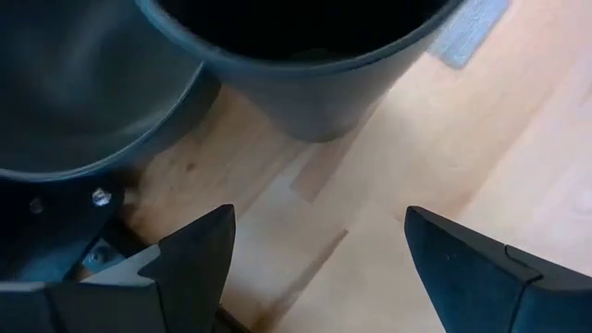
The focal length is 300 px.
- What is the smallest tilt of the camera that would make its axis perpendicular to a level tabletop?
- 3 deg
